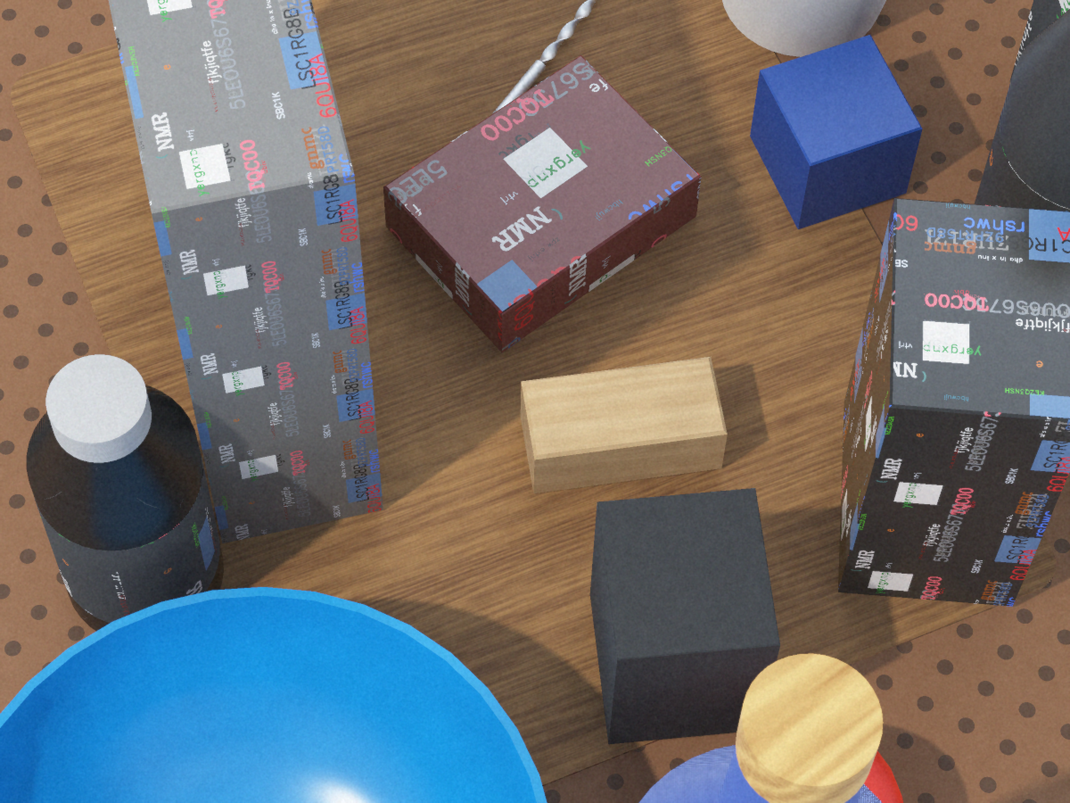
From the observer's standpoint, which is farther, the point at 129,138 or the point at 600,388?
the point at 129,138

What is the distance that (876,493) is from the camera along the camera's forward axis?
840 mm

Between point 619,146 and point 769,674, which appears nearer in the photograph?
point 769,674

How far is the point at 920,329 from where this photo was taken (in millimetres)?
801

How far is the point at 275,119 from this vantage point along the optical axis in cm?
74.0

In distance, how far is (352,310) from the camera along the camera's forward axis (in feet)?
2.615

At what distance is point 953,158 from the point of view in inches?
39.12

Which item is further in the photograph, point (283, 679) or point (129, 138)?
point (129, 138)

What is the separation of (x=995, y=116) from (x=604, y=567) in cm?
27.5

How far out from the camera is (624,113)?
965 millimetres

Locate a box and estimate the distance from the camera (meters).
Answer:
[958,404], 0.789 meters

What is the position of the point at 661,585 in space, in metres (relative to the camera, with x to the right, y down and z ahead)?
(0.039, 0.057, 0.829)

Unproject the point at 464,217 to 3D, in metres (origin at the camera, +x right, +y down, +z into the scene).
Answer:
(-0.025, -0.065, 0.944)

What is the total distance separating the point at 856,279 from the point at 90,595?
299 mm

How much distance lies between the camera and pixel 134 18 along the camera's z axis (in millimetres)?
755

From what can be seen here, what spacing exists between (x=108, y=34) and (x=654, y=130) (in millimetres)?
216

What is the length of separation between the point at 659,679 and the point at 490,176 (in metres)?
0.211

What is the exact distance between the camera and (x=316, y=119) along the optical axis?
74.0 cm
